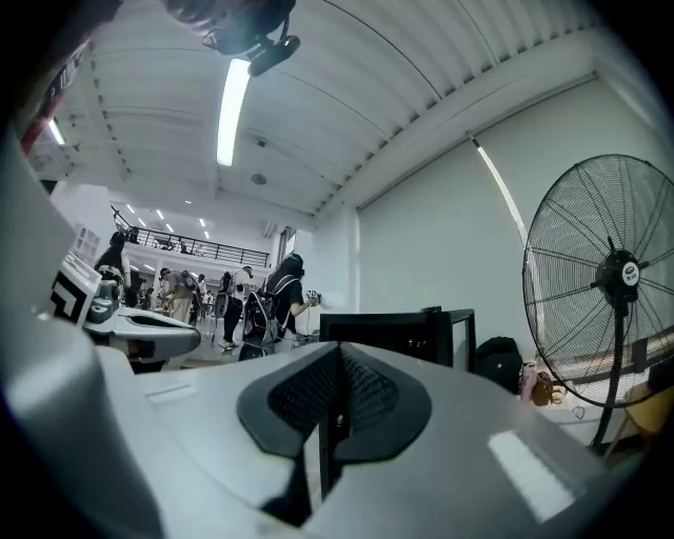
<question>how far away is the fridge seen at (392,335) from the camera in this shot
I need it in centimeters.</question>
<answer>47.7 cm</answer>
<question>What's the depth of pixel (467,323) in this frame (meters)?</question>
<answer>0.524 m</answer>
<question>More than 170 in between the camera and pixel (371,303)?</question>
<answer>no</answer>
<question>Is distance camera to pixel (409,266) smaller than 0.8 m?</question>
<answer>no</answer>
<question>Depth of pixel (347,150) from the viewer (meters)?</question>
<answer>1.682 m</answer>
